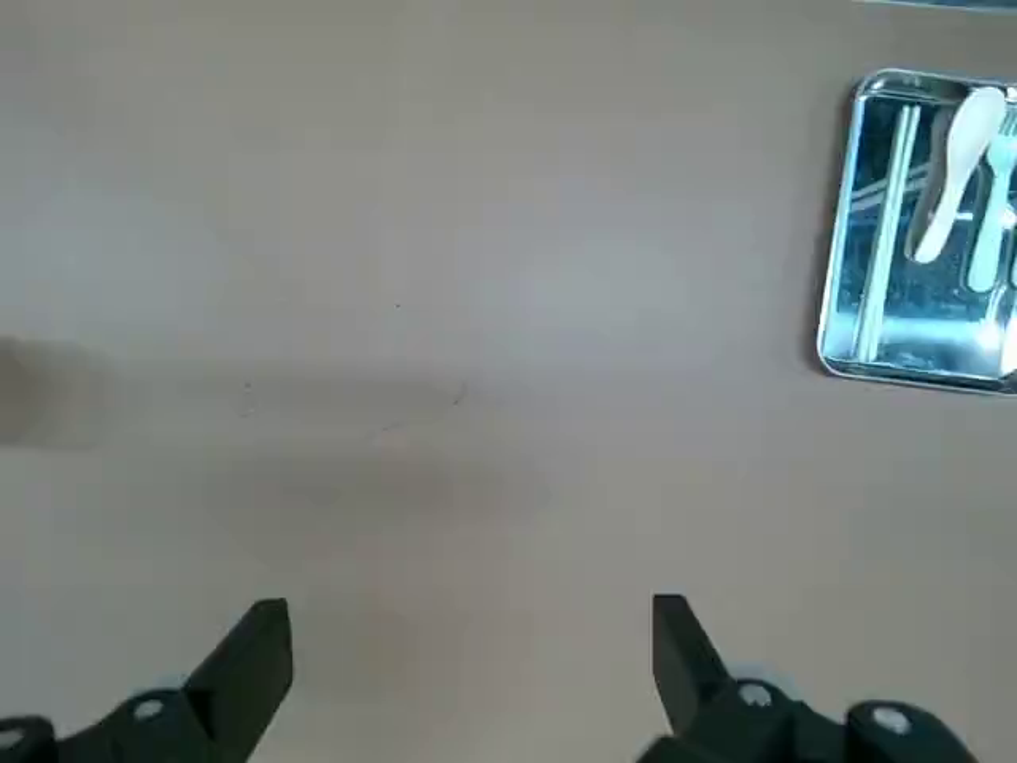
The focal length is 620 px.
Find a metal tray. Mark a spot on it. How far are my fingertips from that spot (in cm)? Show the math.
Where the fingertips would meet: pixel (476, 599), depth: about 15.6 cm
Metal tray: pixel (944, 334), depth: about 55.5 cm
Ahead = object depth - fingertip depth = 55.5 - 15.6 = 39.9 cm
Right of the fingertips: about 40.3 cm
Down from the fingertips: about -10.0 cm
Straight-line distance = sqrt(ahead^2 + right^2 + down^2) = sqrt(39.9^2 + 40.3^2 + (-10.0)^2) = 57.6 cm
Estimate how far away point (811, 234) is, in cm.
55.4
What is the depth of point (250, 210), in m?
0.55
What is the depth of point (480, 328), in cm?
55.8
